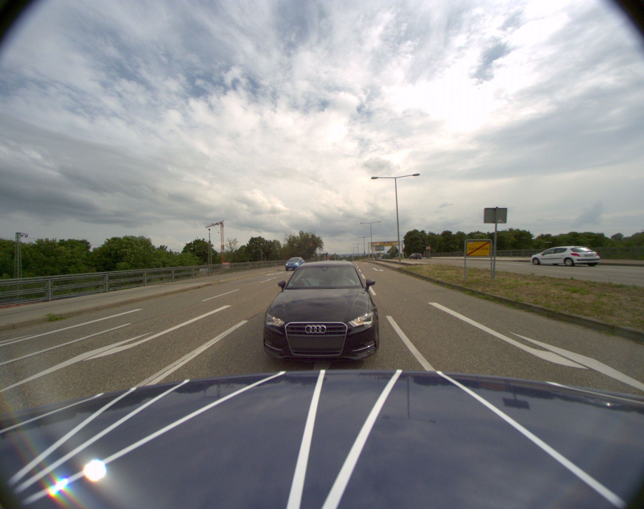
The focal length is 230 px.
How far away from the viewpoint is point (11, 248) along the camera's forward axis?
64.1 meters

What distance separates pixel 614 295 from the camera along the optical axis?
19.1 feet

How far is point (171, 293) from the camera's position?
11.7 m

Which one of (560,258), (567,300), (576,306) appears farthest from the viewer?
(560,258)

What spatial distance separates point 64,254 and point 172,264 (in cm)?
2549

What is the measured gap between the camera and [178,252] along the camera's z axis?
70.8 m

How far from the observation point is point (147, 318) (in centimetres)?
705

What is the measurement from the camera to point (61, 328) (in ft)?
21.2

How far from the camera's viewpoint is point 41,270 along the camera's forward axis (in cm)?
5638

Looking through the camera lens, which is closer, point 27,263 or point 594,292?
point 594,292

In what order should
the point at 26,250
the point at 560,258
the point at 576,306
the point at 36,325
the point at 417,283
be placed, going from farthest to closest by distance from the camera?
1. the point at 26,250
2. the point at 560,258
3. the point at 417,283
4. the point at 36,325
5. the point at 576,306

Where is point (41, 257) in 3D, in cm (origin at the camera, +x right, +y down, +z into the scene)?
(-7037, 5, 5645)

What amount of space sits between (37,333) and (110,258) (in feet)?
258

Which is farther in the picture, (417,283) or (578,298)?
(417,283)

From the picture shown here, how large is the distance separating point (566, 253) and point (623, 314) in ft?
54.7

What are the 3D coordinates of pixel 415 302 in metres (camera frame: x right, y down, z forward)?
(3.04, 1.50, 7.45)

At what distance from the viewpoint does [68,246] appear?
242 feet

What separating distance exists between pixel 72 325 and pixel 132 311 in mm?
1702

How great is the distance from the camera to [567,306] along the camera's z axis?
5517mm

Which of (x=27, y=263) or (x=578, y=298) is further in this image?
(x=27, y=263)

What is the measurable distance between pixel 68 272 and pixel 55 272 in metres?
2.57

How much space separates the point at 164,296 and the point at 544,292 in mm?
15071

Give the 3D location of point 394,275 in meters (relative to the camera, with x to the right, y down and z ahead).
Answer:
(5.19, 1.32, 16.44)
